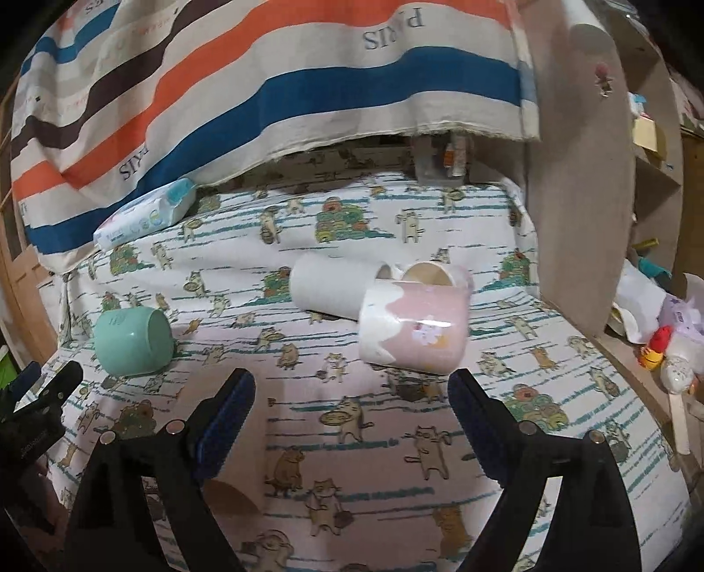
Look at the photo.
<question>If the gripper fingers can only open to 5.4 centimeters, is the pink-and-white cup at (412,324) narrow enough to fit between them?</question>
<answer>No.</answer>
<question>which way should the striped cloth at (199,96) move sideways to be horizontally centered in the image? one word please.</question>
<answer>Right.</answer>
<question>Looking at this image, is the striped cloth at (199,96) placed to the right or the left of the pink-and-white cup at (412,324)?</question>
<answer>Left.</answer>
